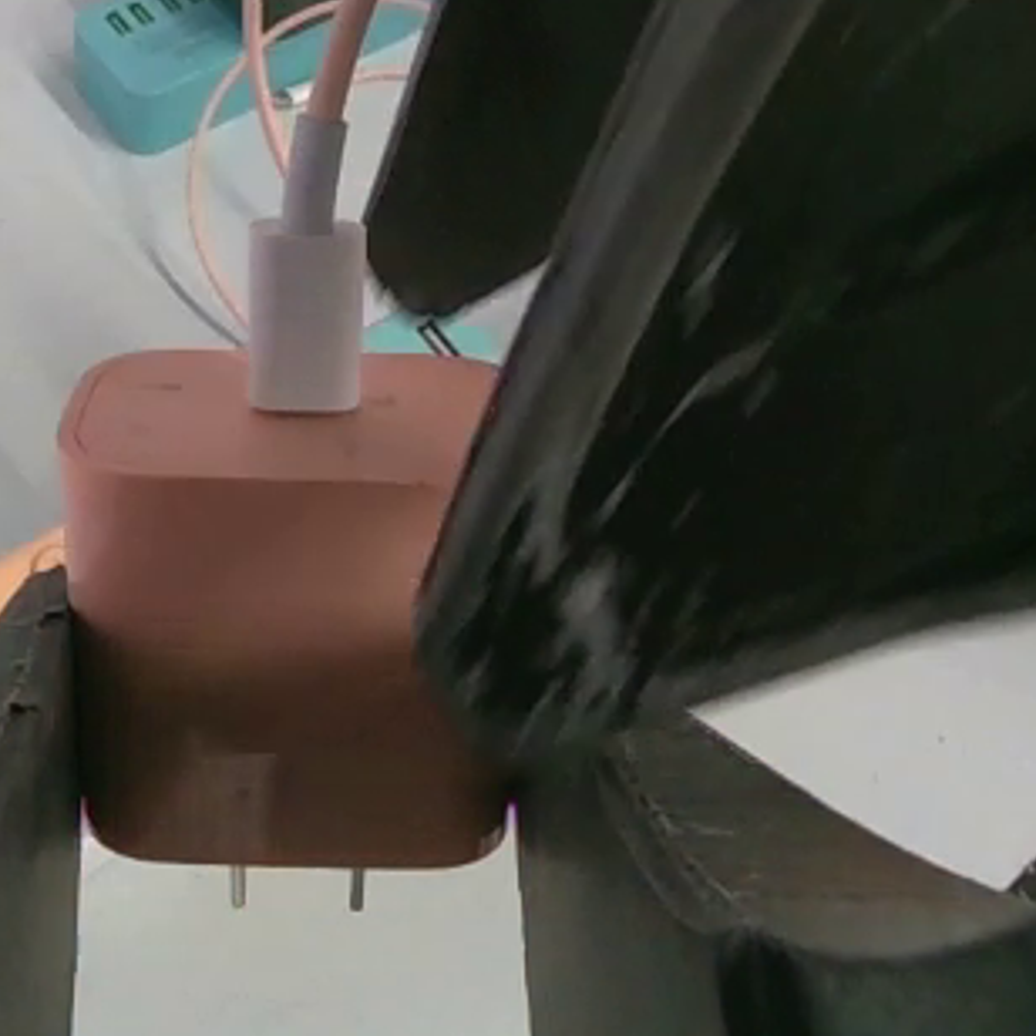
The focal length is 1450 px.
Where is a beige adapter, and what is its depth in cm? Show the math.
Pixel: (274, 751)
Endpoints: (277, 414), (291, 865)
Span in pixels = sqrt((291 - 277)**2 + (865 - 414)**2) = 451 px
Real span ~ 4.2 cm
Depth = focal length * real span / span in pixels = 1450 * 4.2 / 451 = 13.5 cm
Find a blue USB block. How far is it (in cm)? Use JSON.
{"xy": [156, 38], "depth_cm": 50.9}
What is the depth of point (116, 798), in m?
0.12
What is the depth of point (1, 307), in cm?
48.2
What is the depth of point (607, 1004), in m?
0.09
